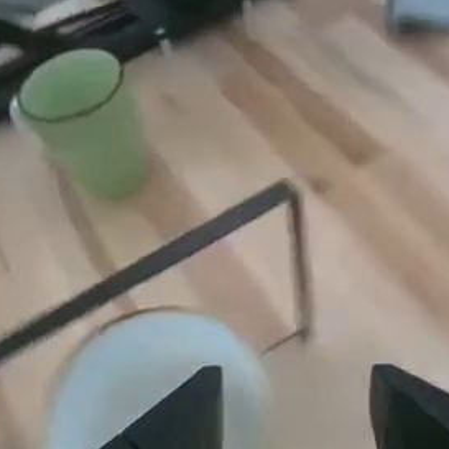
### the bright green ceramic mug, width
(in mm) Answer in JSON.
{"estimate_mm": 84}

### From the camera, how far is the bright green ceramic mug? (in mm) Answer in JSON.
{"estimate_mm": 422}

